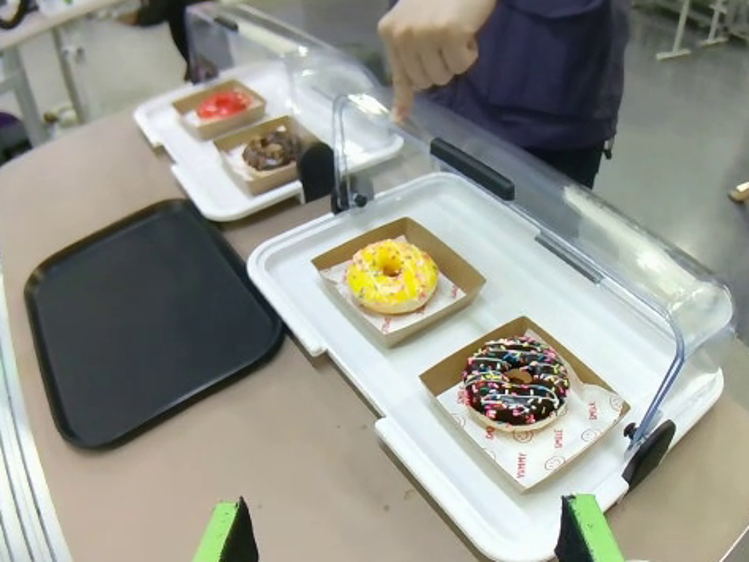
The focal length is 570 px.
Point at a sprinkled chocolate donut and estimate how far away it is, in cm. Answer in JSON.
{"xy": [513, 377], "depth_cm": 50.2}
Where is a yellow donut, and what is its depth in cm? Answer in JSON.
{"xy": [390, 277], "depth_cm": 58.0}
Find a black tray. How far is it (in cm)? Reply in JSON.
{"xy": [148, 311], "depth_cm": 58.6}
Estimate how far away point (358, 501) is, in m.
0.451
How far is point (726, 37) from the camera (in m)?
4.213
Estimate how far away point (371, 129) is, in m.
0.617
